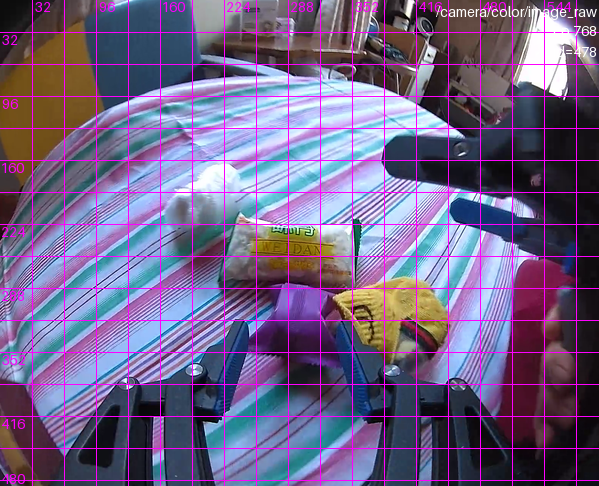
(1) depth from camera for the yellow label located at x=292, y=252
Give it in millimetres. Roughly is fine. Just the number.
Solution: 165
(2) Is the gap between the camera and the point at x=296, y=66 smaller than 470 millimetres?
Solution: No
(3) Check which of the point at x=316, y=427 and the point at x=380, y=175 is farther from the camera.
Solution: point at x=380, y=175
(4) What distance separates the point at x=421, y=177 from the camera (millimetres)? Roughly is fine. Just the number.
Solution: 77
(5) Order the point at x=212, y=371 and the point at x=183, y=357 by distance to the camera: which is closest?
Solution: point at x=212, y=371
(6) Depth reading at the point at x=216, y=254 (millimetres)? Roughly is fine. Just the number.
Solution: 184
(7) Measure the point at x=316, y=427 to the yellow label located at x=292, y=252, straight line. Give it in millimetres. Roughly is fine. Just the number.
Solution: 122
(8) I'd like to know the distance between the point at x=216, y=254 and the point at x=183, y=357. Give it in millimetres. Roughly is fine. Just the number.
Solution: 86
